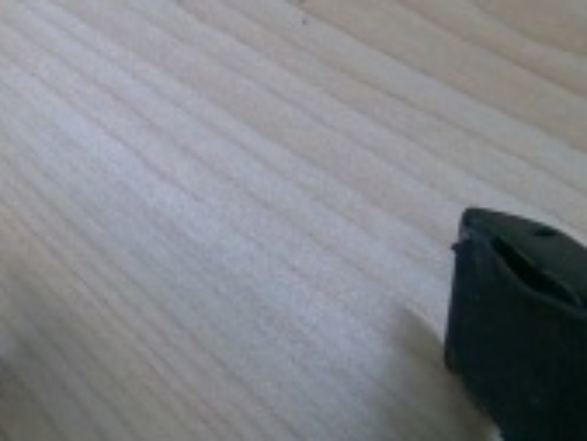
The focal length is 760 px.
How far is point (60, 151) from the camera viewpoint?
118 millimetres

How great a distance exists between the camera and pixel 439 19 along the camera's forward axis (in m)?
0.145

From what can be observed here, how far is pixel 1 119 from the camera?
0.119 m

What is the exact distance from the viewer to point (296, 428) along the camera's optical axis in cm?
10.2

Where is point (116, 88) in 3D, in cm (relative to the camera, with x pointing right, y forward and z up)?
(-3.0, 12.6, 2.3)

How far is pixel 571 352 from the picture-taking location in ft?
0.244

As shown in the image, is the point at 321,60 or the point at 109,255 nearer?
the point at 109,255

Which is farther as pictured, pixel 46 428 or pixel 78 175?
pixel 78 175

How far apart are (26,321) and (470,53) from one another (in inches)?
3.54

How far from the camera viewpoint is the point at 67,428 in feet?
0.317

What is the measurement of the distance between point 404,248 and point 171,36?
0.182 feet

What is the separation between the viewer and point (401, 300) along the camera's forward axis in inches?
4.48

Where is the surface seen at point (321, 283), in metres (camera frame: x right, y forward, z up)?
(0.004, 0.113, -0.009)

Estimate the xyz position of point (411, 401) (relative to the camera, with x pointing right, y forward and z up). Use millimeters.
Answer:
(15, 106, -24)

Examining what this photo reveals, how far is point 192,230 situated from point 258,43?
0.133 feet

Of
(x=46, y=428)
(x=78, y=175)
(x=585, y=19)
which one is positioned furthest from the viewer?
(x=585, y=19)

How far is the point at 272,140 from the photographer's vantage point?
126 millimetres

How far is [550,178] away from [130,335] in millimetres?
72

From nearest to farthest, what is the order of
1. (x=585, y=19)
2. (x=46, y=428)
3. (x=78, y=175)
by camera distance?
(x=46, y=428) < (x=78, y=175) < (x=585, y=19)

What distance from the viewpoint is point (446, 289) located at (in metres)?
0.116

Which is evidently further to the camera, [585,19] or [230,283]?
[585,19]

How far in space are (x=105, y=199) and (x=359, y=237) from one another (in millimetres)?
39

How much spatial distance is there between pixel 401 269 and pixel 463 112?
3.3cm
